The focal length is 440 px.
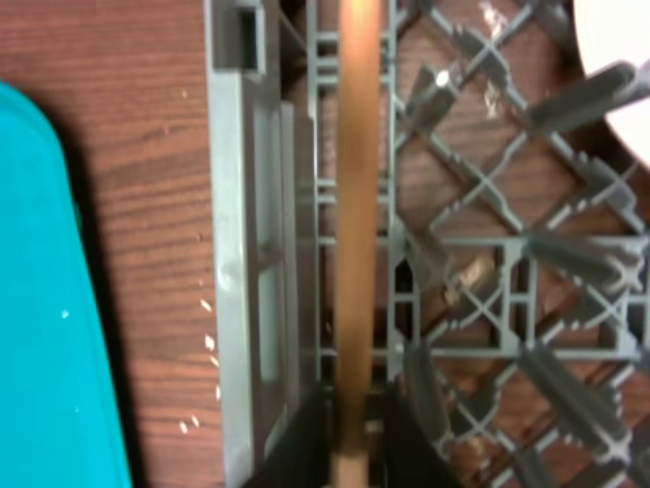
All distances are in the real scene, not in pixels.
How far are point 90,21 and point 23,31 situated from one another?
0.036 m

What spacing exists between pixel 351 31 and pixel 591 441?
0.426ft

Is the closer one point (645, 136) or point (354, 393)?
point (354, 393)

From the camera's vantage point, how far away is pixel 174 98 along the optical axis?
0.738ft

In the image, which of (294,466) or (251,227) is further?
(251,227)

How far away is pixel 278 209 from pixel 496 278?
10.6 cm

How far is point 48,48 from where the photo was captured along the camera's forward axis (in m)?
0.232

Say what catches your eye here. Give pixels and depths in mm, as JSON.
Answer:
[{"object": "wooden chopstick", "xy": [360, 204], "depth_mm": 83}]

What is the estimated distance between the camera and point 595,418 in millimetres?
126

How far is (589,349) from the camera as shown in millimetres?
194

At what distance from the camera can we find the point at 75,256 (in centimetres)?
22.8

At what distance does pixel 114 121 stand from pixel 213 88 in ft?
0.464

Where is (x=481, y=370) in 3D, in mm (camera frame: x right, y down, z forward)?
(76, 61, 207)

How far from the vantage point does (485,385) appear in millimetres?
203

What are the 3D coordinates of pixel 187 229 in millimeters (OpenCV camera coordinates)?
(-70, -7, 231)

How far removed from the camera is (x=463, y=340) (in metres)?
0.206

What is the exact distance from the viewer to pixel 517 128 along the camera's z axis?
7.63 inches

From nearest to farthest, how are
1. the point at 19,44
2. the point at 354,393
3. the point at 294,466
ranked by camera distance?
the point at 294,466, the point at 354,393, the point at 19,44
